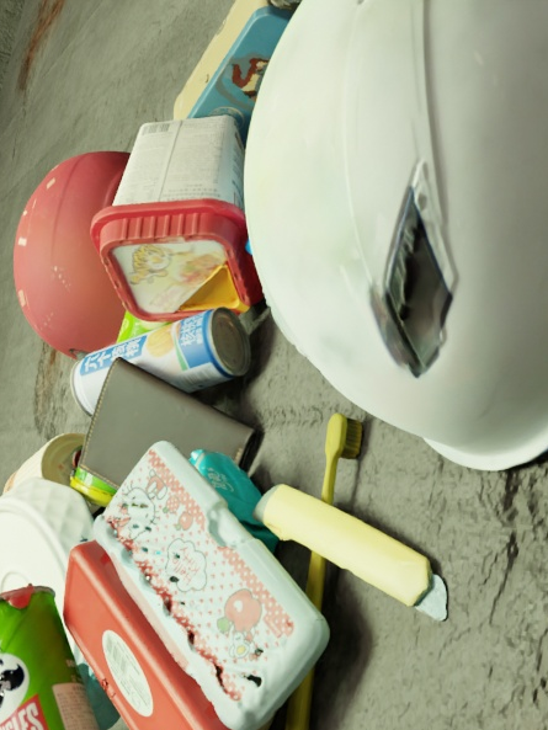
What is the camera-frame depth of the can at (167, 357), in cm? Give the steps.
Edges: (74, 394), (249, 336)
Actual span across the line of sight ≈ 13.9 cm
Span in the image = √((249 − 74)² + (394 − 336)²) = 184 px
Focal length ≈ 1130 px
Depth = focal length × actual span ÷ span in the image = 1130 × 13.9 ÷ 184 = 85.4 cm
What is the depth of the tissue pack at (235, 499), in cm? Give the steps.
Edges: (148, 479), (279, 539)
Actual span across the line of sight ≈ 9.6 cm
Span in the image = √((279 − 148)² + (539 − 479)²) = 144 px
Depth = focal length × actual span ÷ span in the image = 1130 × 9.6 ÷ 144 = 75.3 cm
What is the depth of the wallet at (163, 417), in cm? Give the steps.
Edges: (100, 388), (241, 463)
Actual span across the line of sight ≈ 11.5 cm
Span in the image = √((241 − 100)² + (463 − 388)²) = 160 px
Depth = focal length × actual span ÷ span in the image = 1130 × 11.5 ÷ 160 = 81.2 cm
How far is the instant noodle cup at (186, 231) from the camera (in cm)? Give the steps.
Edges: (176, 120), (176, 320)
Actual span across the line of sight ≈ 14.8 cm
Span in the image = 320 − 120 = 200 px
Depth = focal length × actual span ÷ span in the image = 1130 × 14.8 ÷ 200 = 83.6 cm
